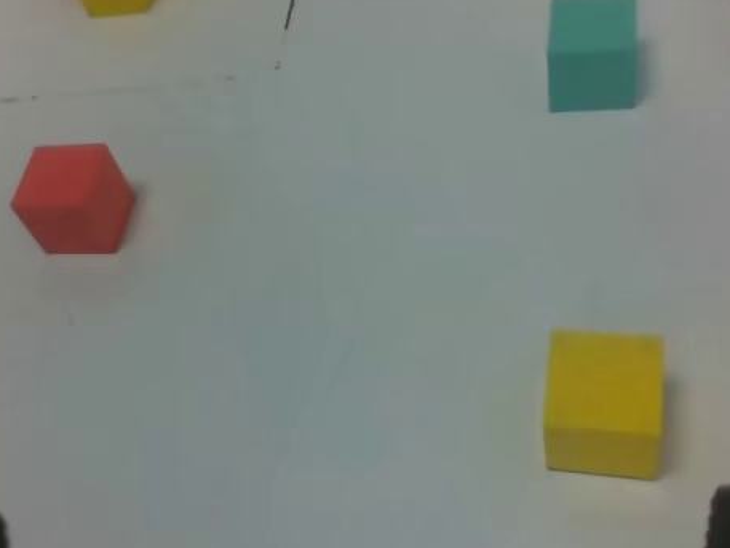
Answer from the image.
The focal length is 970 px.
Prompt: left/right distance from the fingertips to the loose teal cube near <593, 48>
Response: 135mm to the right

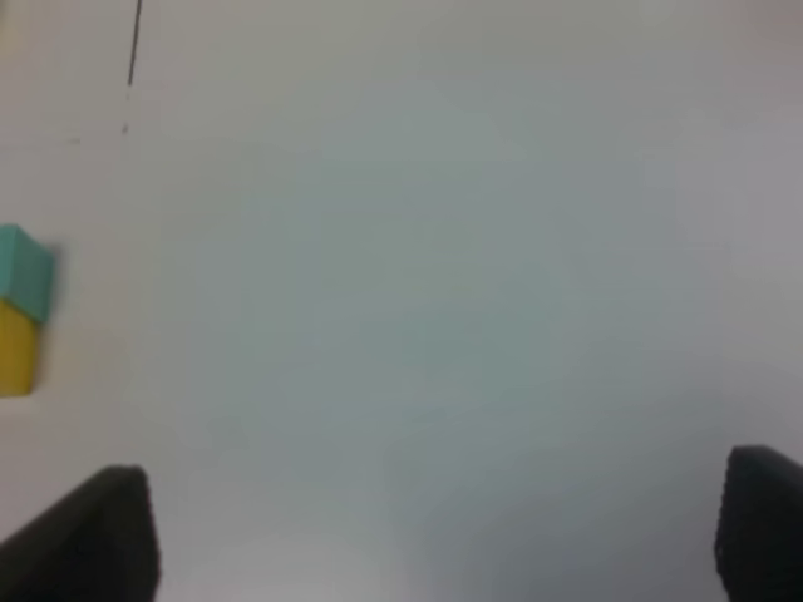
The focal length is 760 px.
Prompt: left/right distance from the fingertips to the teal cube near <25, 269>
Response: 184mm to the left

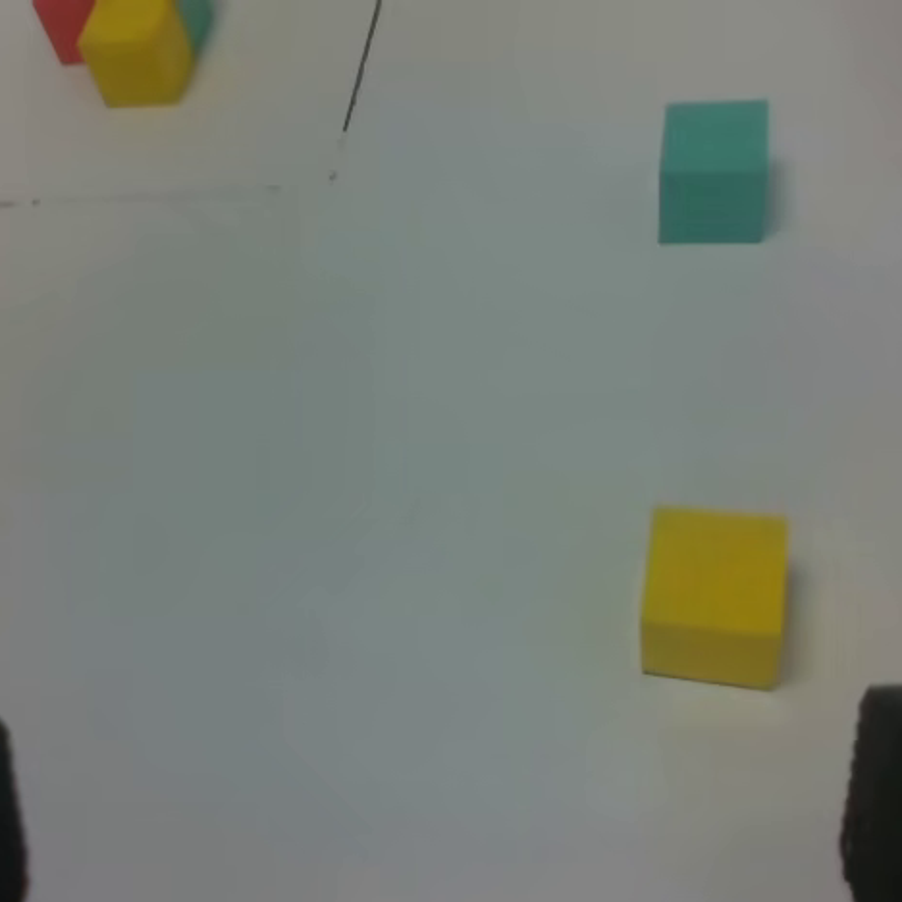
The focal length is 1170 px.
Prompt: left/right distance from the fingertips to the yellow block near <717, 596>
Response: 103mm to the right

